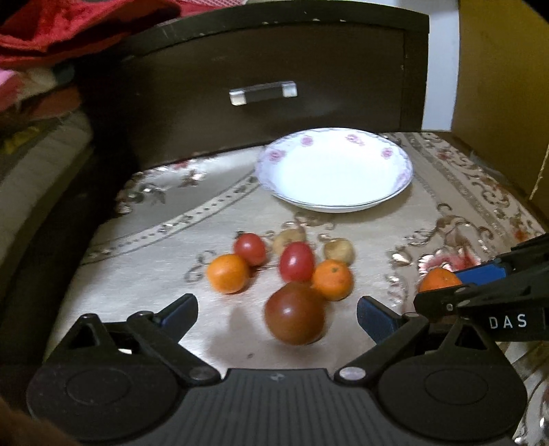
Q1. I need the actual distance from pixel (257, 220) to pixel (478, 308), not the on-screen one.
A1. 0.224 meters

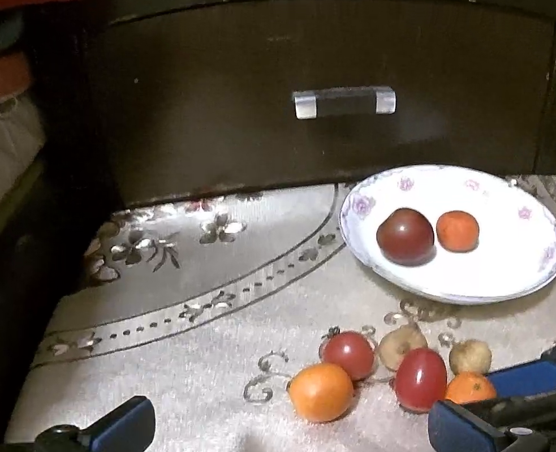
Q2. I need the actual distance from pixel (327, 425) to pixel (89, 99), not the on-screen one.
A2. 0.341 meters

